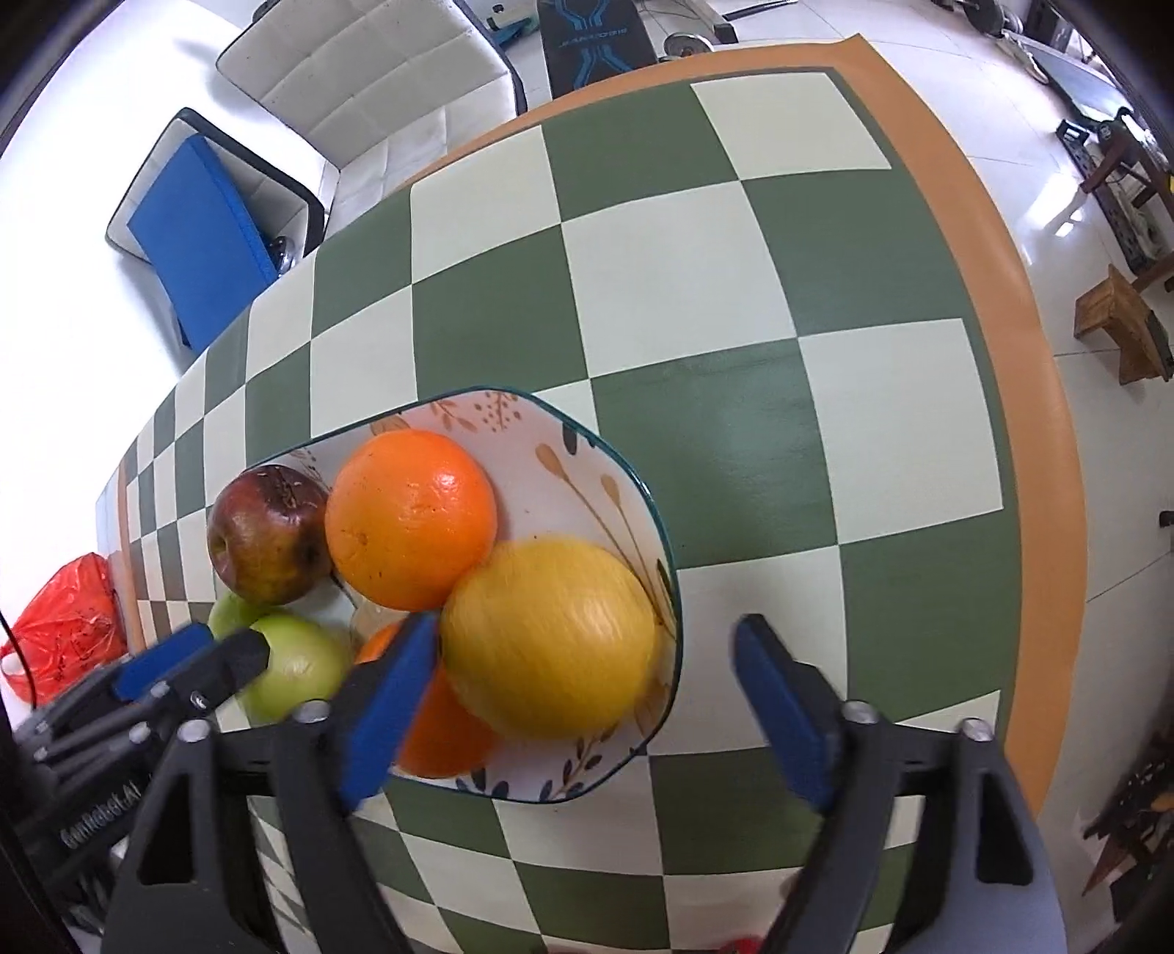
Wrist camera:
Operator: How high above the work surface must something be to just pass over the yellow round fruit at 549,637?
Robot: 6.1 cm
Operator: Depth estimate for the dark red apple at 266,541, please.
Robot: 15.3 cm
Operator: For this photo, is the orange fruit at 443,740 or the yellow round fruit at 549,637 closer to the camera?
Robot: The yellow round fruit
